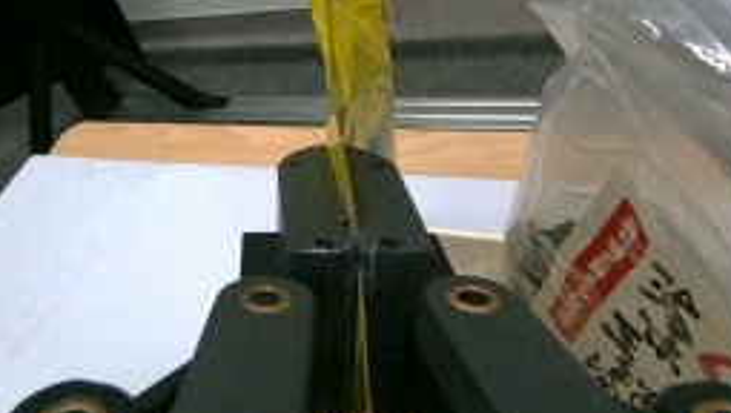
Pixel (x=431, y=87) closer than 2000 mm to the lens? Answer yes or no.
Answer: Yes.
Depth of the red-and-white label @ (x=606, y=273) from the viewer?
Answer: 185 mm.
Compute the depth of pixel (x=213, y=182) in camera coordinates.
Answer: 482 mm.
